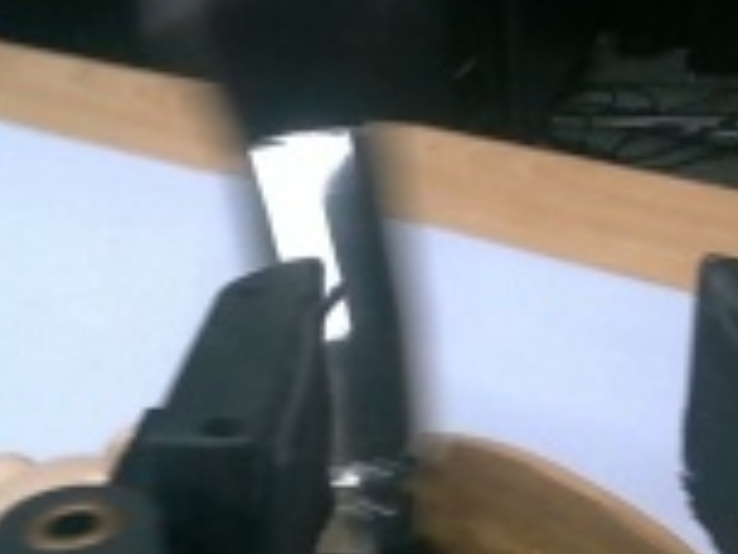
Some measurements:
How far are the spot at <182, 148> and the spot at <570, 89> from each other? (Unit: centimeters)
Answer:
around 158.4cm
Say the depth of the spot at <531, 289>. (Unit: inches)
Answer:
around 12.2in
